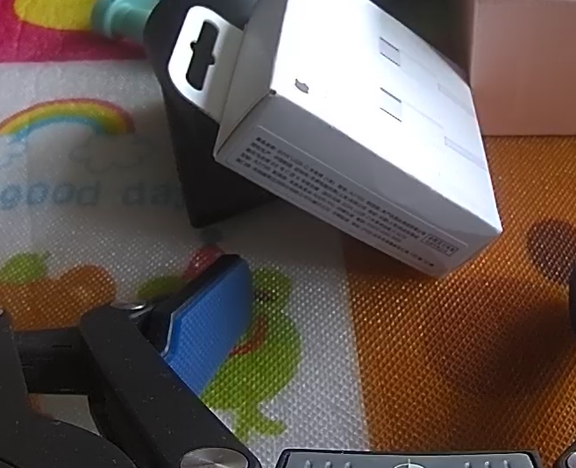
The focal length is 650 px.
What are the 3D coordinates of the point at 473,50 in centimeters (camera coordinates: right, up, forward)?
(5.3, 5.3, 17.9)

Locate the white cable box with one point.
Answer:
(357, 124)

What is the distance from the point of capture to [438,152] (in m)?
0.152

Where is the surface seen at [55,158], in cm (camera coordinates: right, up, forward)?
(-7.9, 2.3, 21.2)

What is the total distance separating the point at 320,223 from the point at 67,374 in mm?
99

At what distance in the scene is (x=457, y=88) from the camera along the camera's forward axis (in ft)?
0.595

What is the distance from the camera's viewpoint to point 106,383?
0.281 ft

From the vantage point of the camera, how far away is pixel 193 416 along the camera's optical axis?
7.7 cm

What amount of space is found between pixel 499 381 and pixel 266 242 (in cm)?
7.3

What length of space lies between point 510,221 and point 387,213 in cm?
5.1

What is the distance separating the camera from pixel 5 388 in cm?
7.9

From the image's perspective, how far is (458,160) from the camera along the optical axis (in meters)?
0.157

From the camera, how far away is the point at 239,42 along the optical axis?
158 mm

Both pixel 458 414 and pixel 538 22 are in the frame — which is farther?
pixel 538 22

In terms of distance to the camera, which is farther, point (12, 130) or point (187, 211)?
point (12, 130)

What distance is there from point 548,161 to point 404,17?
0.101 meters

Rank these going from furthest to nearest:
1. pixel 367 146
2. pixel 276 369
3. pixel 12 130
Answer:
pixel 12 130 > pixel 276 369 > pixel 367 146

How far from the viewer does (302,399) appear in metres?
0.148
